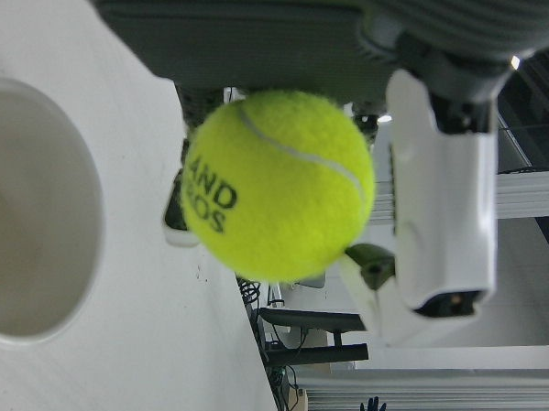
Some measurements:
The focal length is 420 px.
**Question:** At what distance from the camera does the point at (315, 73) appear?
**Answer:** 9.5 cm

**Question:** please estimate depth for the cup at (33, 213)
**Answer:** 19.8 cm

**Question:** How far is the point at (333, 226) from me, looking through this camera?
**Answer:** 10.5 cm

**Question:** How far away from the viewer does the ball at (279, 186) sit?
**Answer:** 10.1 cm

